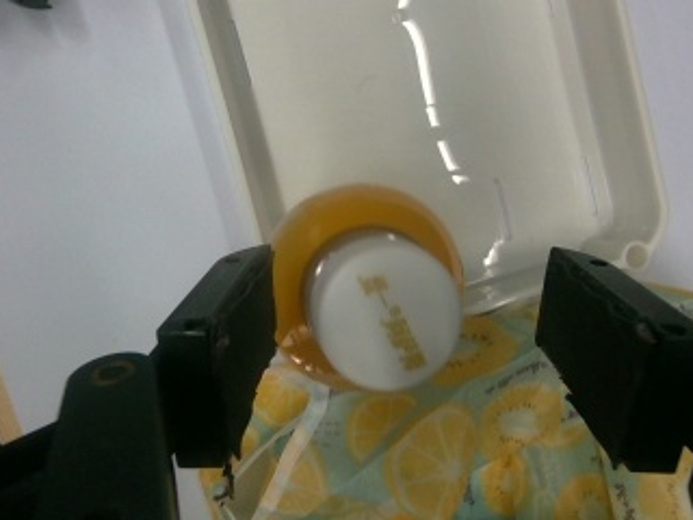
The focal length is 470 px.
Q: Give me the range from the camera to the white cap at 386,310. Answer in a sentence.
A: The white cap at 386,310 has a depth from the camera of 11.9 cm.
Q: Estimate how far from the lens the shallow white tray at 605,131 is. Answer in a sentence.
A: The estimated depth of the shallow white tray at 605,131 from the camera is 25.8 cm.
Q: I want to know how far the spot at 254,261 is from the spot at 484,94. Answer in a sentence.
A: The distance from the spot at 254,261 to the spot at 484,94 is 20.9 cm.
